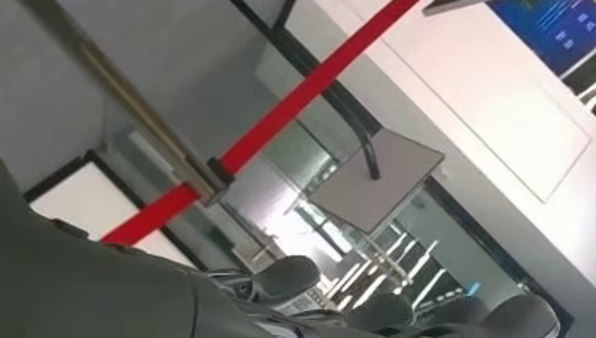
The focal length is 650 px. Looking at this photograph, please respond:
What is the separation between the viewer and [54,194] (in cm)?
300.8

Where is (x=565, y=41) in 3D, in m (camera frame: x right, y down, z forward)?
(2.838, -1.361, 6.502)

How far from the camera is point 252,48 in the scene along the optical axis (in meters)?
3.686

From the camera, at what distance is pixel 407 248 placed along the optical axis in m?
3.655

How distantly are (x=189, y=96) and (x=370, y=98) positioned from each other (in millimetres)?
943

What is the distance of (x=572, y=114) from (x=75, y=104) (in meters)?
2.432

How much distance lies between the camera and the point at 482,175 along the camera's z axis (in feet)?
10.504

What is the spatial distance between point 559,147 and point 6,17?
2587 millimetres

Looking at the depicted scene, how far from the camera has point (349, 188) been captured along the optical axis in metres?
1.712

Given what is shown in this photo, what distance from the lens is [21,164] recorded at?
2.705m

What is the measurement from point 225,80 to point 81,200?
1012 millimetres

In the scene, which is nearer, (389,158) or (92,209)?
(389,158)

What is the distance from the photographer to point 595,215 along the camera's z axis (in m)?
3.207

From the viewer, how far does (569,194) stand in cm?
321.2

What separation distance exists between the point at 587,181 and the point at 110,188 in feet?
7.778

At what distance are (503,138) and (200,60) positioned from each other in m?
1.583

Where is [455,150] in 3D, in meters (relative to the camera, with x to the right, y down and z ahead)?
(0.807, -0.092, 3.219)

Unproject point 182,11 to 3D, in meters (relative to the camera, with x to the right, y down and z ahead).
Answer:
(-0.460, -0.649, 2.742)

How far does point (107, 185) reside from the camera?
308.6cm

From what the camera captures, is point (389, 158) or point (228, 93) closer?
point (389, 158)
